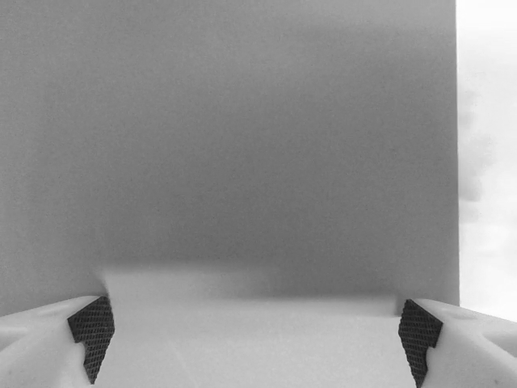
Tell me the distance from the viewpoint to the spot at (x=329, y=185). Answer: 8.7 centimetres
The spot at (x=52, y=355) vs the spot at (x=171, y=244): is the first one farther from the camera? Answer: No
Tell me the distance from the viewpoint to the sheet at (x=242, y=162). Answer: 8.5 centimetres
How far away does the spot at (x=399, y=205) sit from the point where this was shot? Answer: 8.8 centimetres
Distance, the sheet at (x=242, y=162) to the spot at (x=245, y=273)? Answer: 3.2 centimetres
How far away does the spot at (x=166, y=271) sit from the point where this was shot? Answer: 9.1 centimetres
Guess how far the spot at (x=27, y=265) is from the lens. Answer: 9.0 centimetres
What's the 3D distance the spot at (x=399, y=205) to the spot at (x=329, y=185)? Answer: 2.1 centimetres
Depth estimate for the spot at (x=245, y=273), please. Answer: 9.1 centimetres
